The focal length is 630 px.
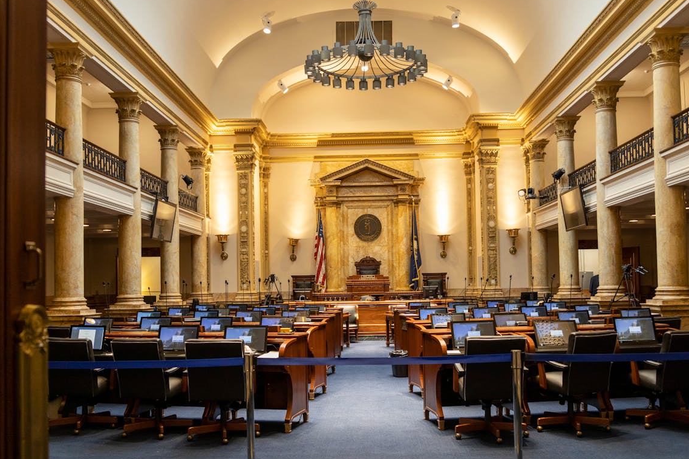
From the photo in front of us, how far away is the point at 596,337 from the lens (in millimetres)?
6065

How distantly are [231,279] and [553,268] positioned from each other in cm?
1176

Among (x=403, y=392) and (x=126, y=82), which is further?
(x=126, y=82)

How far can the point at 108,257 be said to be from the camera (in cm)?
2350

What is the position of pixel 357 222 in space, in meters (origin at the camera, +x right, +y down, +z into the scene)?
(0.52, -0.28, 24.44)

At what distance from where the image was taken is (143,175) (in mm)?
16919

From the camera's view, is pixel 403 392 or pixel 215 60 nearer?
pixel 403 392

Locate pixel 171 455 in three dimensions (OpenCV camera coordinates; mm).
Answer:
(-1519, 1987, 5517)

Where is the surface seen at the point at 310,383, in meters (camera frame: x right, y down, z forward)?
(-0.45, 2.01, 8.20)

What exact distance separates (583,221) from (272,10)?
1162 centimetres

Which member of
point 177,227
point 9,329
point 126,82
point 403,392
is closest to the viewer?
point 9,329

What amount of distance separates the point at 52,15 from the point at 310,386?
798cm

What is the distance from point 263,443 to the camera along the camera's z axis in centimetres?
592

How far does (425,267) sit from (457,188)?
3328mm

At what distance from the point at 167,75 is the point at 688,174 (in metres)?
12.5

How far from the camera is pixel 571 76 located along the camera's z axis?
16.7 m

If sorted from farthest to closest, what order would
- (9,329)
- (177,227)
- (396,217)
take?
(396,217) > (177,227) > (9,329)

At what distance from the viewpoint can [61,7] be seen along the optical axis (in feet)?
37.4

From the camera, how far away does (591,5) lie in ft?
47.5

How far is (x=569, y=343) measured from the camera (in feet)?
19.9

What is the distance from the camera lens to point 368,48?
13.5 m

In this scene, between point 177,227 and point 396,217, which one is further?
point 396,217

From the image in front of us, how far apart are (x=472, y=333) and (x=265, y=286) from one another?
55.6 feet
